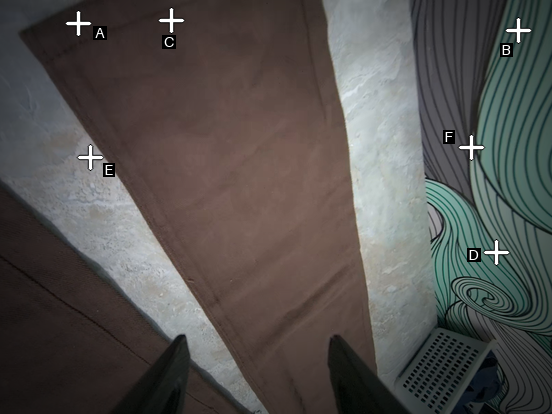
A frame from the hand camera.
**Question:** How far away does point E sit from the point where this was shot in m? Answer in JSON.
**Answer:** {"answer_m": 0.146}

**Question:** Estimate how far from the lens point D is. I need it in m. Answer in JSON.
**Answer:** {"answer_m": 0.429}

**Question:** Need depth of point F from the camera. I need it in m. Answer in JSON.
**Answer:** {"answer_m": 0.358}

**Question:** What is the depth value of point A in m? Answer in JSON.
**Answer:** {"answer_m": 0.129}

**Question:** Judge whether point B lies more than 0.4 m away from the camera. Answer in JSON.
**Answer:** {"answer": false}

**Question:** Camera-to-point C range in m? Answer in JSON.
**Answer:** {"answer_m": 0.155}

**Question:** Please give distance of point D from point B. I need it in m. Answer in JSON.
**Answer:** {"answer_m": 0.321}

